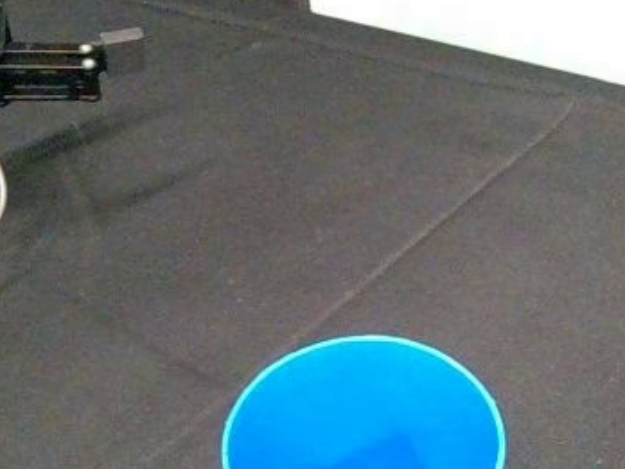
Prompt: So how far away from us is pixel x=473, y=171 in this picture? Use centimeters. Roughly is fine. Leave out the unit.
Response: 40

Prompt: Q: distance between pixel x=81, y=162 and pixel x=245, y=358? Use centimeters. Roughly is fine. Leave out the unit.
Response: 22

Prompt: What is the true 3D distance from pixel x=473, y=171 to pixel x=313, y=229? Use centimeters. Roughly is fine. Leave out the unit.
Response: 10

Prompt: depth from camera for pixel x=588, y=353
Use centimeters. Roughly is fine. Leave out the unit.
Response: 28

